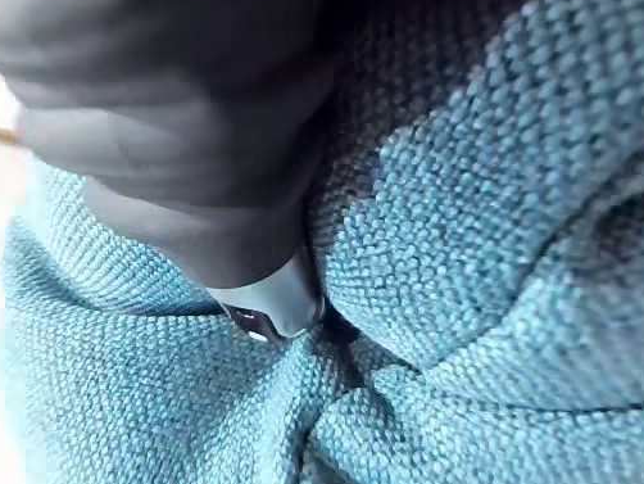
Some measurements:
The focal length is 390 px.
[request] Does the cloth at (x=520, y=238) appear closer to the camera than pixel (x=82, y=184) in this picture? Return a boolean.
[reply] True
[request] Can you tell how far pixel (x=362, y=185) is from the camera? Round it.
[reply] 6 cm
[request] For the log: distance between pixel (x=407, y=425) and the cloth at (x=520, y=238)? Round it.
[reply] 4 cm
